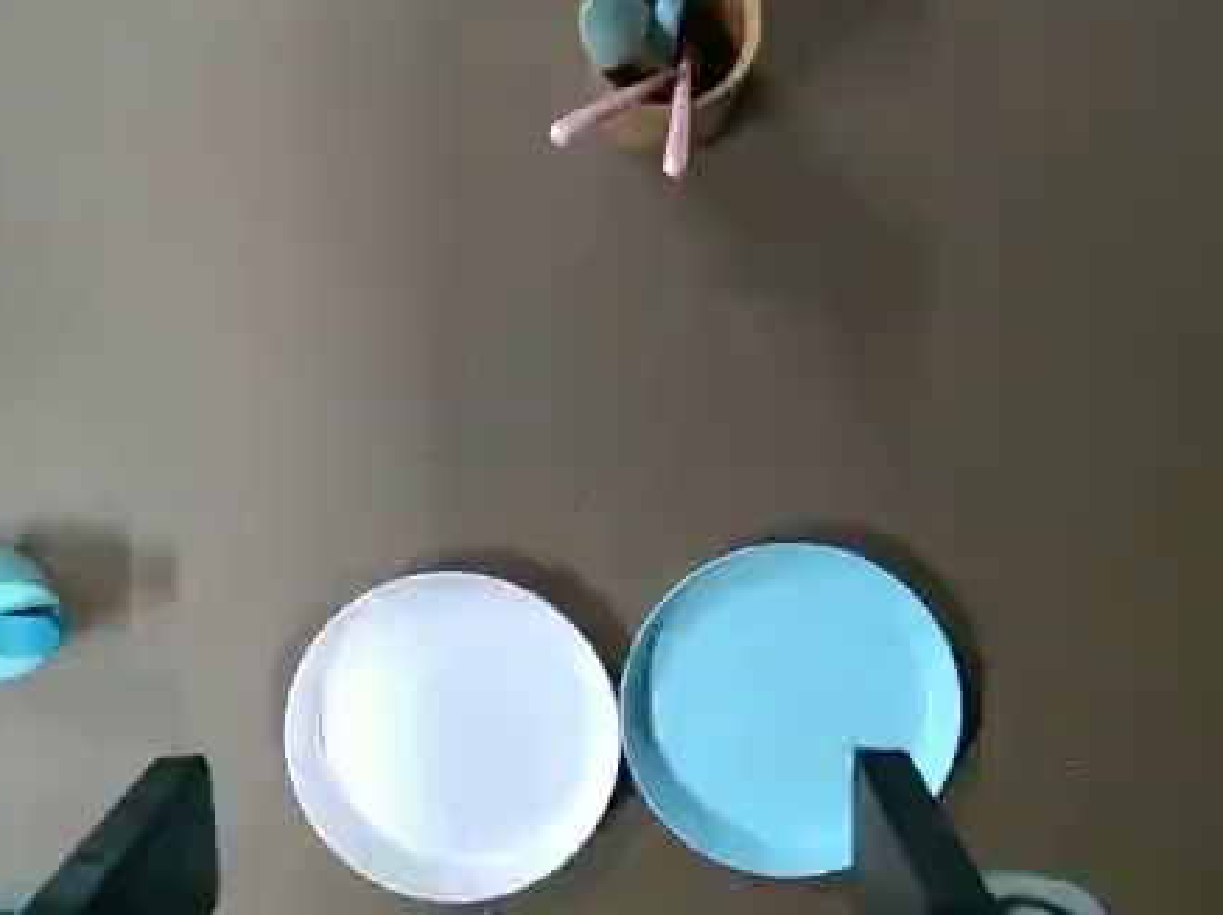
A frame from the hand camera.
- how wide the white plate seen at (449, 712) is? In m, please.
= 0.184
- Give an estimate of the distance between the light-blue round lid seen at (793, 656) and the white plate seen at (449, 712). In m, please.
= 0.193
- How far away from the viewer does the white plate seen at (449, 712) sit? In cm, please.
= 60.2
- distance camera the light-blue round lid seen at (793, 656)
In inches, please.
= 23.4
